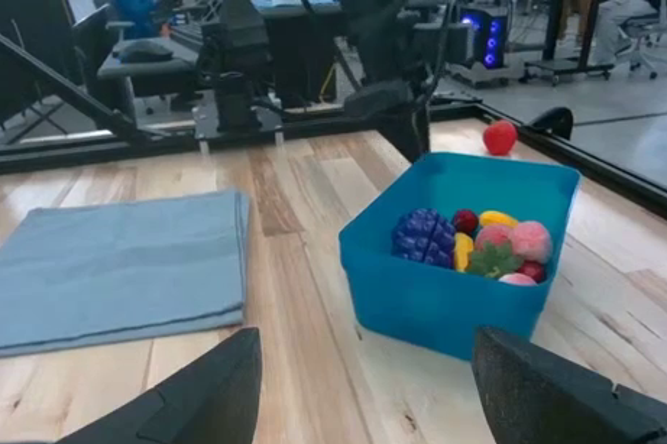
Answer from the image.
distance left right from fingers to the grey cloth located at (110, 274) (millimetres)?
Answer:
left by 189
Left/right offset of the pink ball located at (531, 240) with respect to the end effector (millimetres)?
Answer:
right by 138
